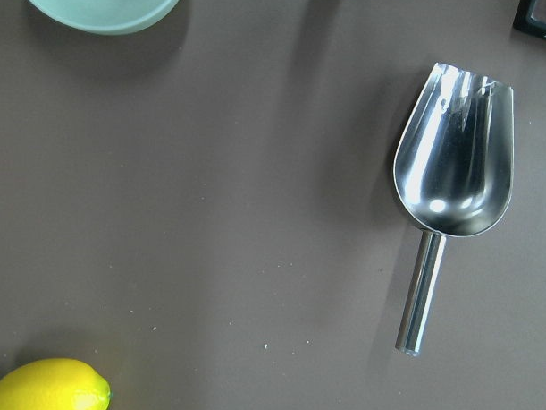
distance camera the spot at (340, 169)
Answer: 14.1 inches
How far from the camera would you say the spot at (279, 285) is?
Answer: 14.3 inches
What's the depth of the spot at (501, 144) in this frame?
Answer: 13.3 inches
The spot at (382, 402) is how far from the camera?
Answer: 14.7 inches
